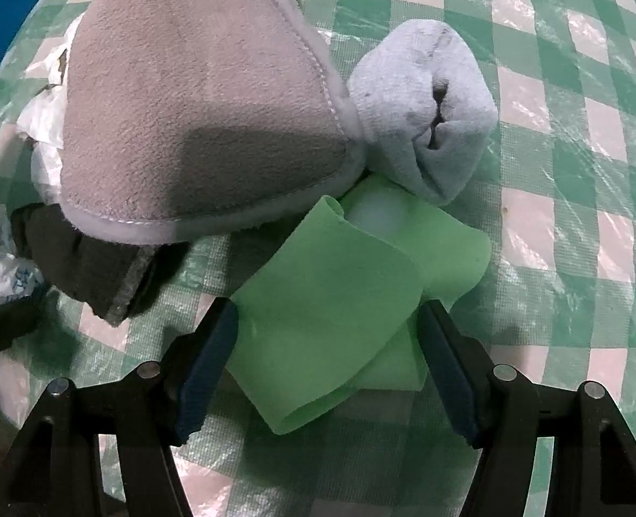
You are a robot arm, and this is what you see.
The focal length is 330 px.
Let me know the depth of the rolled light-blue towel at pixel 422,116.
about 0.09 m

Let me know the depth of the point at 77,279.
about 0.10 m

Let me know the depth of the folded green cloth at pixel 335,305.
about 0.10 m

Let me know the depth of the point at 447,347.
about 0.09 m

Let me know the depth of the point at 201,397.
about 0.08 m

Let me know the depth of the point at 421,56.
about 0.09 m

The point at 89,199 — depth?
about 0.08 m

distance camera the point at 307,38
about 0.10 m

